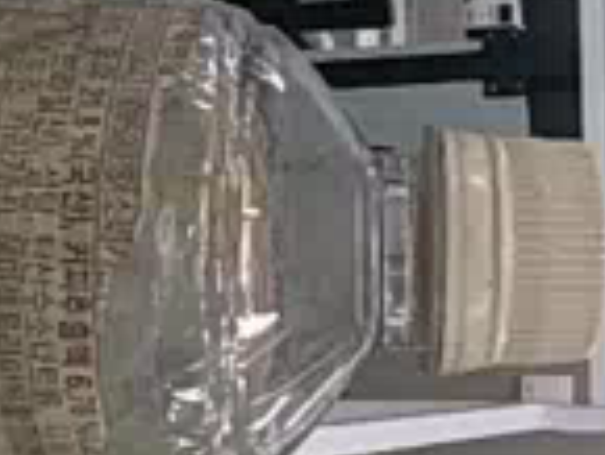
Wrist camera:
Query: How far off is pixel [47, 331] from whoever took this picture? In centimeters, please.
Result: The depth is 9.4 centimeters.
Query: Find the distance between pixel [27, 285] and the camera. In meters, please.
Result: Estimated at 0.093 meters.
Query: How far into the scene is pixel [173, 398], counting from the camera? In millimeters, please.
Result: The depth is 97 millimeters.
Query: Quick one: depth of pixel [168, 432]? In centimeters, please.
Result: That's 9.9 centimeters.
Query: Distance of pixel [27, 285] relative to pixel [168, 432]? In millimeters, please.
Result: Approximately 21 millimeters.
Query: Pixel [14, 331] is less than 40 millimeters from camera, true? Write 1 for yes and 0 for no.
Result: 0
